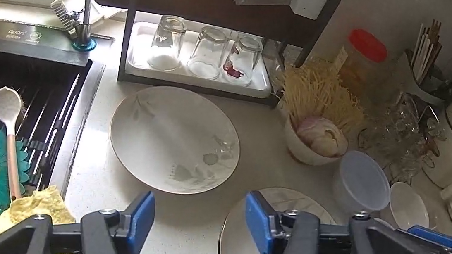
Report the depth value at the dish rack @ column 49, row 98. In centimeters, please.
51.7 centimeters
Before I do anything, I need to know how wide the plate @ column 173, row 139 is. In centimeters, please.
18.4 centimeters
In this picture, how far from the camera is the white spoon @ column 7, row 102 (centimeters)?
46.0 centimeters
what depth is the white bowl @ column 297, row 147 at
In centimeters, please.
46.6 centimeters
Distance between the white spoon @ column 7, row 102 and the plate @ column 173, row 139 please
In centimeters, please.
29.9 centimeters
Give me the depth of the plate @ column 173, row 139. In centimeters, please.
46.2 centimeters
